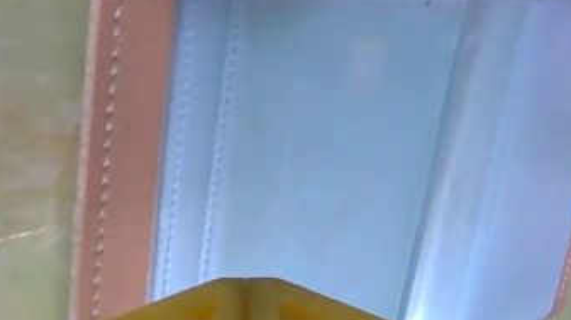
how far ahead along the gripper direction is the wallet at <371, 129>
3.7 centimeters
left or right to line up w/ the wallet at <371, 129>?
Right
